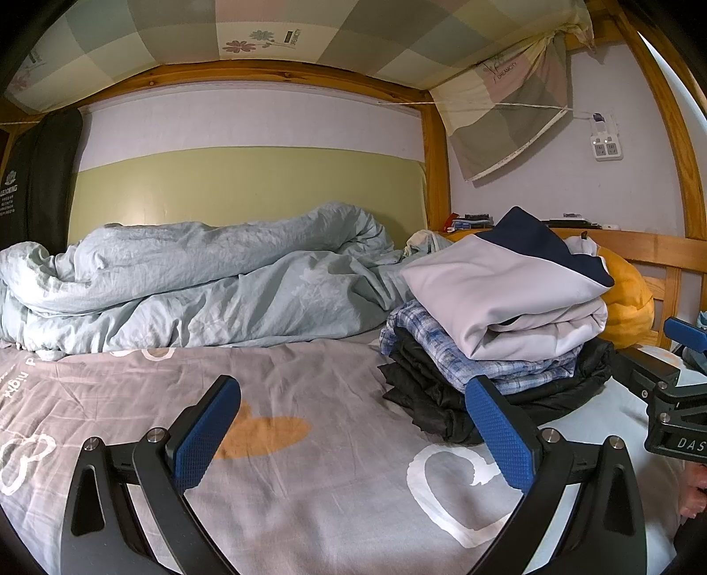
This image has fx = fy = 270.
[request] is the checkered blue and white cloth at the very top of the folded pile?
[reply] no, there are other folded clothes on top of it.
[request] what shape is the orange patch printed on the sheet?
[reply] it looks like an oval.
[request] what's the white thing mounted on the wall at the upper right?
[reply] it's a power outlet.
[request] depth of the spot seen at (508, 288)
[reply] 0.207 m
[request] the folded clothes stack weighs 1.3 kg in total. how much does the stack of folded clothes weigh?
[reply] 1.3 kg
